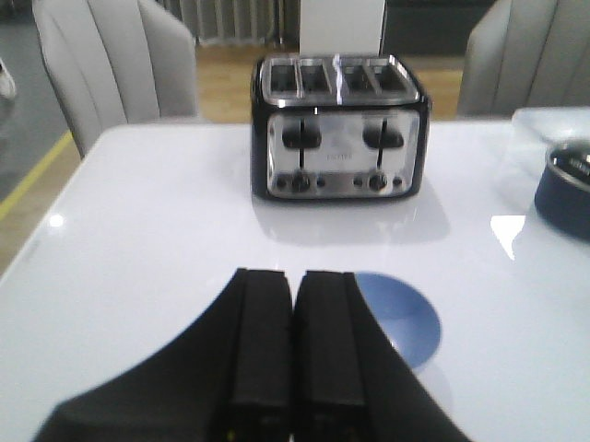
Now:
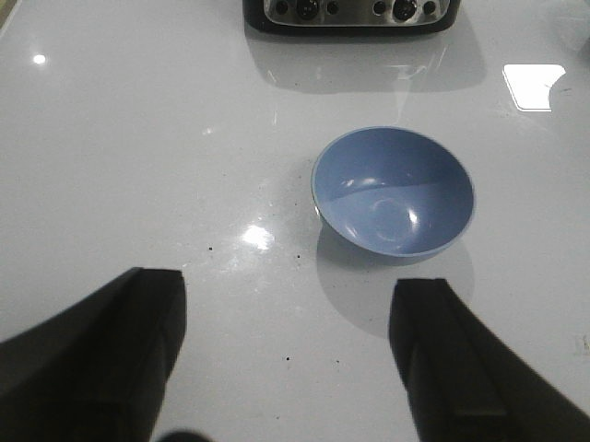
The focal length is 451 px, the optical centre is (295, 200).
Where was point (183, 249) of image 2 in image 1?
hidden
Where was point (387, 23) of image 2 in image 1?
[365, 194]
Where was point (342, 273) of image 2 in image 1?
hidden
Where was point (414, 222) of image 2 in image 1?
hidden
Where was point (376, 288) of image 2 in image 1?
hidden
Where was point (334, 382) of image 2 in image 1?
out of view
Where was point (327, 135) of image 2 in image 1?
hidden
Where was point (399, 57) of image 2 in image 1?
[378, 217]
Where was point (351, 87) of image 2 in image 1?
[339, 242]
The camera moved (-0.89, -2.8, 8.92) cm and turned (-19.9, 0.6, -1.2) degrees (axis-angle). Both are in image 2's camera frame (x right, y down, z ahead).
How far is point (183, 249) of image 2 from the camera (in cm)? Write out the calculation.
Same point in image 1: hidden, so can't triangulate
Estimated depth ≈ 40.1 cm
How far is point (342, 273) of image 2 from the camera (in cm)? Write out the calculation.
Same point in image 1: hidden, so can't triangulate
Estimated depth ≈ 39.0 cm
